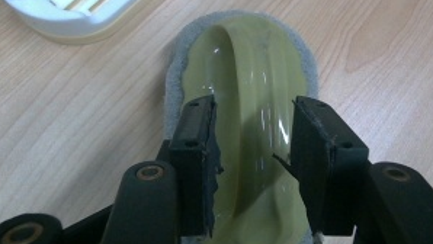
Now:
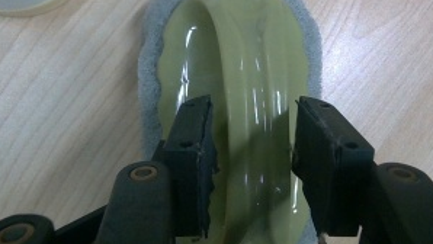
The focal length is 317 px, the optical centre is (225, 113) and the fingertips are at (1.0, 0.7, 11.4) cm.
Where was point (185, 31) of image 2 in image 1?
[206, 53]
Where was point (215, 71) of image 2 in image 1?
[230, 86]
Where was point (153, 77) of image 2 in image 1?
[177, 88]
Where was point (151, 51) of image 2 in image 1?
[178, 67]
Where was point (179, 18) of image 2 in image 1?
[202, 42]
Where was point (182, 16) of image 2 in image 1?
[204, 41]
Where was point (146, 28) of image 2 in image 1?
[174, 51]
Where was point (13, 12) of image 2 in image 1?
[71, 39]
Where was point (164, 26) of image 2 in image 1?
[189, 49]
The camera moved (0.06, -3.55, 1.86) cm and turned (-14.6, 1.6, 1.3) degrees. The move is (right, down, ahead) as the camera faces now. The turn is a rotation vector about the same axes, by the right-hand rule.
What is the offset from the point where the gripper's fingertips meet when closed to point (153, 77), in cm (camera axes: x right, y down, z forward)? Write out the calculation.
Same point in image 1: (177, 88)
Lens distortion: small
Corrected for the turn = (177, 88) rotated by (14.6, -1.6, -1.3) degrees = (163, 4)
Shift in y = 4 - 77 = -73 px
Pixels from centre = 4 - 113 = -109 px
Depth = (focal length · move down - pixels from centre · move ahead) / shift = (317 · (-3.55) - (-109) · 1.86) / (-73) = (-1125.35 - (-202.74)) / (-73) = -922.61 / (-73) = 12.6 cm
Right of the camera = (x - centre x) · depth / focal length = (153 - 225) · 12.6 / 317 = -2.9 cm
Down from the camera = (y - centre y) · depth / focal length = (77 - 113) · 12.6 / 317 = -1.4 cm
Offset = (right, down, depth) - fingertips = (-2.9, -1.4, 12.6) - (1.0, 0.7, 11.4) = (-3.9, -2.1, 1.2) cm
Is that point where the fingertips would close? no
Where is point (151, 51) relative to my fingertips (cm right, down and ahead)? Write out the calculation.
Same point in image 1: (178, 67)
Lens distortion: small
Corrected for the turn = (178, 67) rotated by (14.6, -1.6, -1.3) degrees = (163, -20)
Shift in y = -20 - 51 = -71 px
Pixels from centre = -20 - 113 = -133 px
Depth = (focal length · move down - pixels from centre · move ahead) / shift = (317 · (-3.55) - (-133) · 1.86) / (-71) = (-1125.35 - (-247.38)) / (-71) = -877.97 / (-71) = 12.4 cm
Right of the camera = (x - centre x) · depth / focal length = (151 - 225) · 12.4 / 317 = -2.9 cm
Down from the camera = (y - centre y) · depth / focal length = (51 - 113) · 12.4 / 317 = -2.4 cm
Offset = (right, down, depth) - fingertips = (-2.9, -2.4, 12.4) - (1.0, 0.7, 11.4) = (-3.9, -3.1, 1.0) cm
Is that point where the fingertips would close? no
